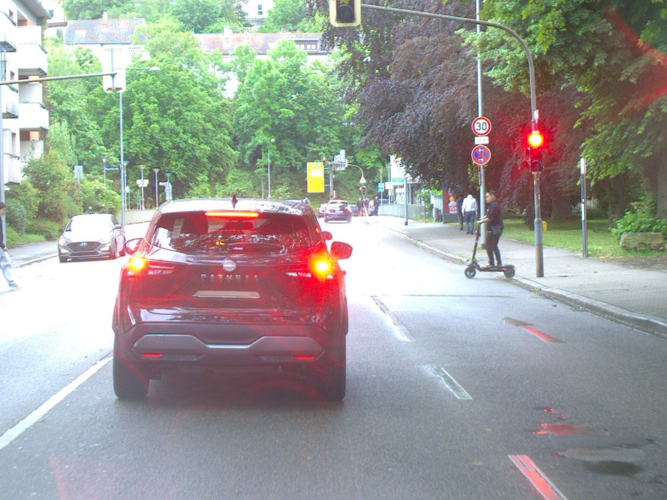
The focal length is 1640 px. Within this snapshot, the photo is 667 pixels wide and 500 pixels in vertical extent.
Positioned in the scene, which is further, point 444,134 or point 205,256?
point 444,134

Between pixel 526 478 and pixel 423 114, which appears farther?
pixel 423 114

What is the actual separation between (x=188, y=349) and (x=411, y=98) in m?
57.9

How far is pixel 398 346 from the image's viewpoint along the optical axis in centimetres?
1850

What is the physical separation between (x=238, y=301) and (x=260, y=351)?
1.34 feet

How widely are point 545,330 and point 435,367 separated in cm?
512

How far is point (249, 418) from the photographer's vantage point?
12.0 meters

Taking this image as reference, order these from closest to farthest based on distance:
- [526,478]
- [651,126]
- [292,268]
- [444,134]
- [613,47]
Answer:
[526,478]
[292,268]
[613,47]
[651,126]
[444,134]

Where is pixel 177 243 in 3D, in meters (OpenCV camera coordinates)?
(-1.16, -0.05, 12.14)

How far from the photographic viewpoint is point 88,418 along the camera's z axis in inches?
464

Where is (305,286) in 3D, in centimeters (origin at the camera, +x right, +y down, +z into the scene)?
(-20, 27, 1217)

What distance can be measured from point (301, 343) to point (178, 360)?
35.7 inches

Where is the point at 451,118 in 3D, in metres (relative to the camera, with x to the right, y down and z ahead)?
(4.53, -4.99, 62.58)

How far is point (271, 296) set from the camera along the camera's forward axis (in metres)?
12.1

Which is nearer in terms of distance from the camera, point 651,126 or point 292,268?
point 292,268

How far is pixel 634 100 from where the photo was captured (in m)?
46.1

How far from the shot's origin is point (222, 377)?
12490mm

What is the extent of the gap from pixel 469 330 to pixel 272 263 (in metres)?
9.12

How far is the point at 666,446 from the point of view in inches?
429

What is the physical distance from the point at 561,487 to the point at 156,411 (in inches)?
157

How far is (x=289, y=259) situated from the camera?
39.7 ft

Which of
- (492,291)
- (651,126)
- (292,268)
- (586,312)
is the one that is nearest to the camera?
(292,268)

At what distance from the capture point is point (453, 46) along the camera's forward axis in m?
60.7
